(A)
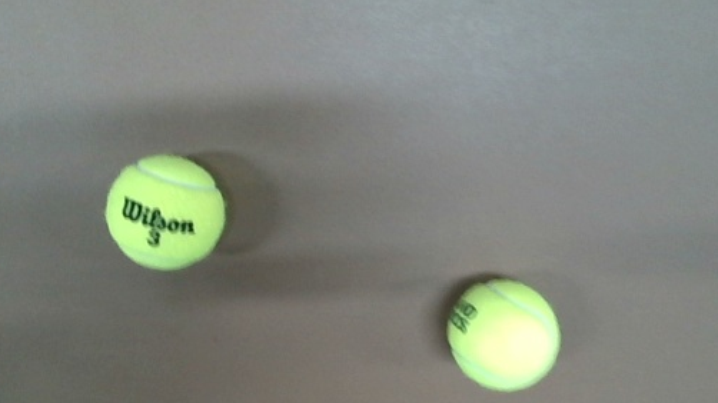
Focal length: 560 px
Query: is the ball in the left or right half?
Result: left
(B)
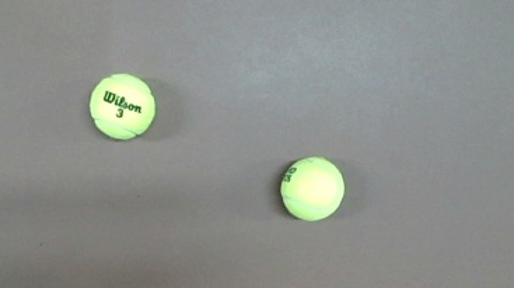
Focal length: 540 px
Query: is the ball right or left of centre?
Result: left
